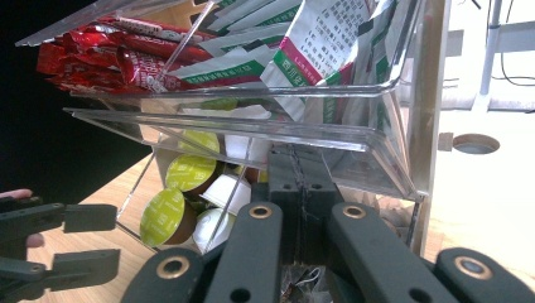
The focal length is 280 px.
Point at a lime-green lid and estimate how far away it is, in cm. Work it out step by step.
Pixel: (162, 216)
Opposite edges: (144, 243), (178, 191)
Size in the image = √((178 - 144)² + (243 - 191)²) = 62 px
Physical size ≈ 5.1 cm
Depth = focal length · physical size / size in the image = 280 · 5.1 / 62 = 23.0 cm
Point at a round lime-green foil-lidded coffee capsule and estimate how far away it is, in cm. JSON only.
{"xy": [192, 168], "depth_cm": 26.5}
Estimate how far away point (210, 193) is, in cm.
23.9
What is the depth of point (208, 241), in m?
0.209
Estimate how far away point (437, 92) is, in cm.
12.3
